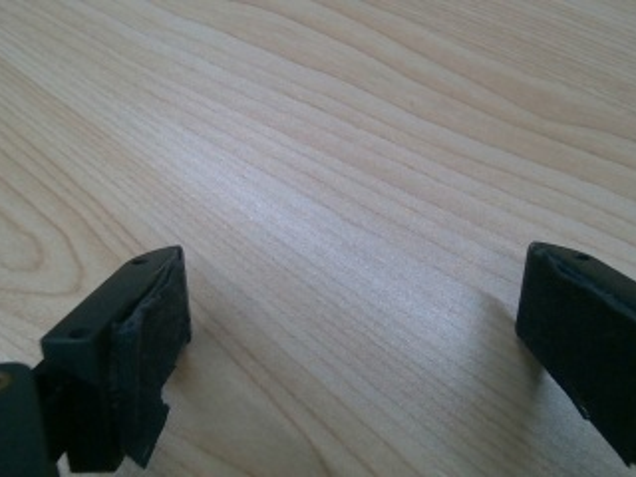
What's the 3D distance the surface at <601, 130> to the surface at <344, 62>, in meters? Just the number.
0.08
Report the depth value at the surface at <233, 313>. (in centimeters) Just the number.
11
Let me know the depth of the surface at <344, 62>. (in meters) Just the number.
0.15
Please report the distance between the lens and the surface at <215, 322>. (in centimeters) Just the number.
11
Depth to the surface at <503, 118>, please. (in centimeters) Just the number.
13
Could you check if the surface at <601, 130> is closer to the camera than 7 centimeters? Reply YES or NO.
NO.
